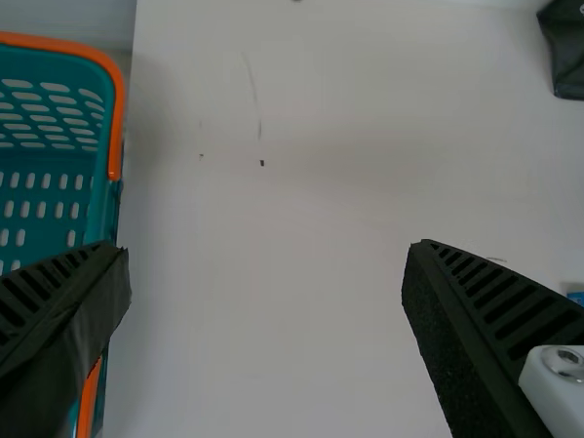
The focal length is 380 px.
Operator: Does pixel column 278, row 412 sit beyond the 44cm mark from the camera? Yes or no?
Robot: No.
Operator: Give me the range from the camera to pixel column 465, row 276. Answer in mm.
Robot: 93mm.
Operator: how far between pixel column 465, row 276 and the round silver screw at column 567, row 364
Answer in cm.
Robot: 3.2cm.
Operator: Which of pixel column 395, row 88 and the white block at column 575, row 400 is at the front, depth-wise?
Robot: The white block at column 575, row 400.
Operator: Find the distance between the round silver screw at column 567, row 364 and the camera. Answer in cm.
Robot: 6.3cm.
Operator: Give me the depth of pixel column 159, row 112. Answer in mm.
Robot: 366mm.
